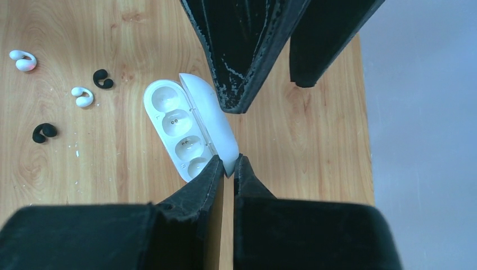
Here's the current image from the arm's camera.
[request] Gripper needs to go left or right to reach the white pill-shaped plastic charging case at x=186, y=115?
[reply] Left
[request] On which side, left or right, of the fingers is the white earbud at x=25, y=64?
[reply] Left
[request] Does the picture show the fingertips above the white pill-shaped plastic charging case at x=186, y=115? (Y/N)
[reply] N
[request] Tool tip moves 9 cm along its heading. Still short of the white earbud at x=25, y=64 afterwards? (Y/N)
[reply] Y
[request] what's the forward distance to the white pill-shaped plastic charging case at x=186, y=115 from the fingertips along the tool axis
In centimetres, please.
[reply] 1.5 cm
